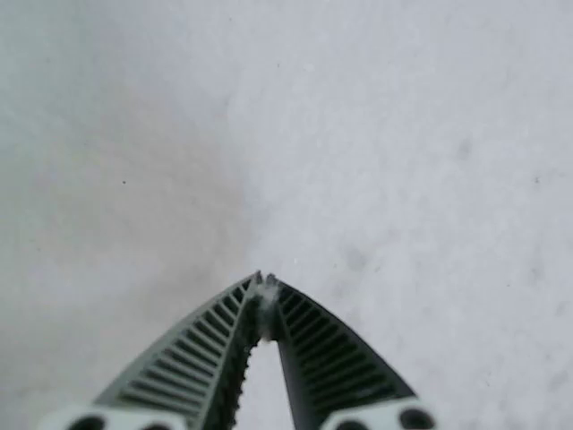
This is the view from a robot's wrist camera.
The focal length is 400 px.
Estimate, in the real 3D scene, the distance from the surface at (421, 31) to the surface at (58, 158). (in millimetres) Answer: About 136 millimeters, straight-line.
Estimate, in the real 3D scene, the distance from the surface at (259, 64) to the surface at (55, 141). (in millimetres) Answer: About 76 millimeters, straight-line.
Estimate, in the real 3D scene, the distance from the surface at (296, 275) to the surface at (110, 323). (in millimetres) Answer: About 68 millimeters, straight-line.
how far away is the surface at (55, 141) from the camera in this shot
(in millimetres) Answer: Close to 141 millimeters.
Depth reading at the surface at (421, 31) (millimetres)? Answer: About 146 millimeters from the camera.
